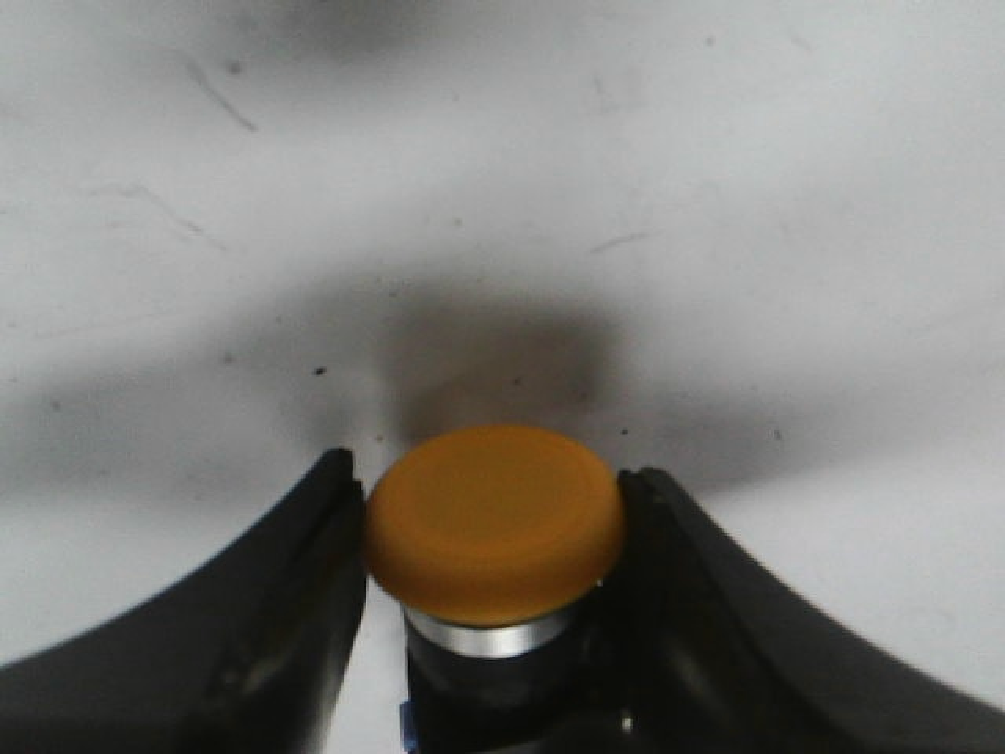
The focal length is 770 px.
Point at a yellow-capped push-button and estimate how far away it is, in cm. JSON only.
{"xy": [497, 522], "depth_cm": 10.5}
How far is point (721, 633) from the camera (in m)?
0.081
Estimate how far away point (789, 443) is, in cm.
14.7
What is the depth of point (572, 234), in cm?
12.5
